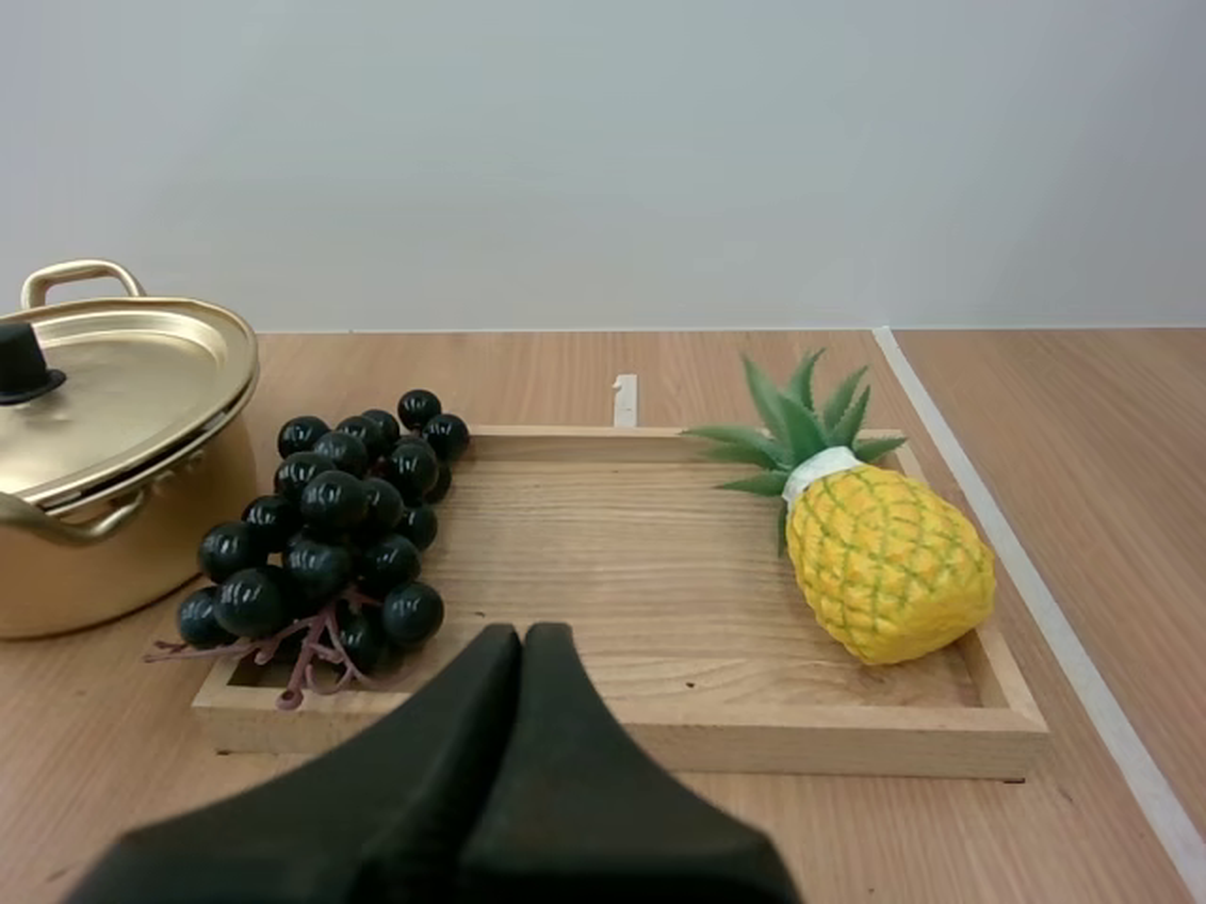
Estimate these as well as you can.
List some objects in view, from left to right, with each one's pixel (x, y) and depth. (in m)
gold pot: [125, 439]; 0.265 m
black grape bunch: [319, 575]; 0.225 m
wooden tray: [681, 605]; 0.277 m
yellow pineapple: [894, 571]; 0.220 m

